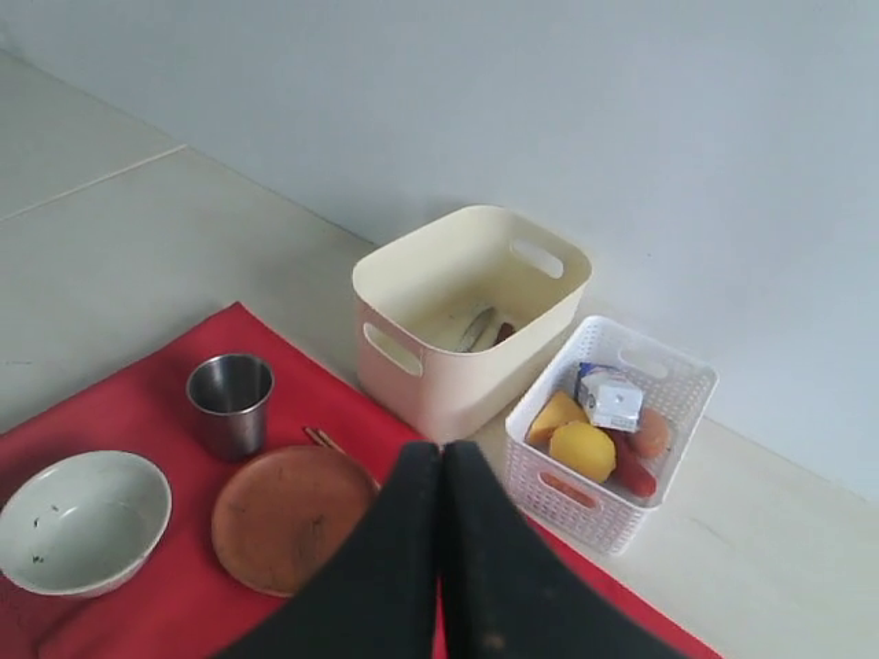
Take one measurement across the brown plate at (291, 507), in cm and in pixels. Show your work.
Actual size ≈ 14.3 cm
Edge pixels: (229, 573), (339, 454)
Apparent size = √((339 − 229)² + (573 − 454)²) = 162 px
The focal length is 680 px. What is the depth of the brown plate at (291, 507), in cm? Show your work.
Distance from the camera = focal length × actual size ÷ apparent size = 680 × 14.3 ÷ 162 = 60.0 cm
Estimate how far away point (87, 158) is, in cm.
109.6
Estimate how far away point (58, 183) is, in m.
1.037
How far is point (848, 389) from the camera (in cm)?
65.4
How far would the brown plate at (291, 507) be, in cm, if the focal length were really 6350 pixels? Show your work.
Distance from the camera = focal length × actual size ÷ apparent size = 6350 × 14.3 ÷ 162 = 560.5 cm
